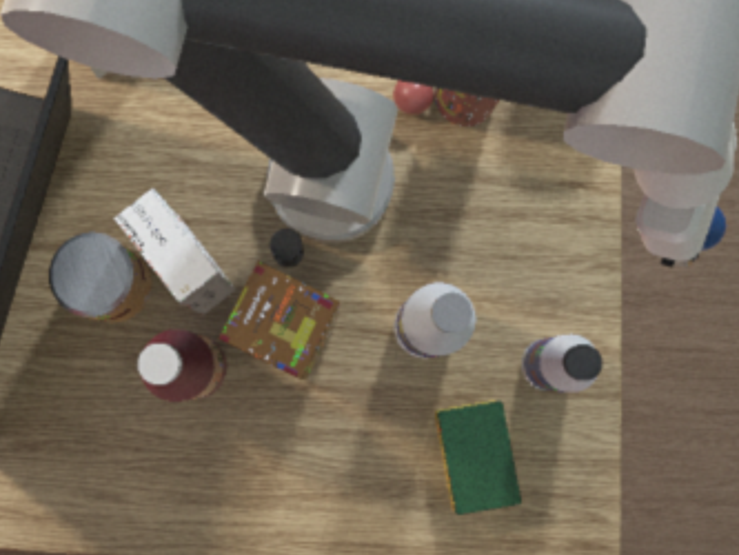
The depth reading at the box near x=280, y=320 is 82.6 centimetres.
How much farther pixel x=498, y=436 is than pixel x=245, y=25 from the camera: 45.5 centimetres.
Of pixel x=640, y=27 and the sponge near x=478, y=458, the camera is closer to pixel x=640, y=27.
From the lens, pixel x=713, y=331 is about 184.4 centimetres away.
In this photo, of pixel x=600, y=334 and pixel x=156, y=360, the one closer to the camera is pixel x=156, y=360.
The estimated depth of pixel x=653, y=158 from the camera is 64.2 centimetres.
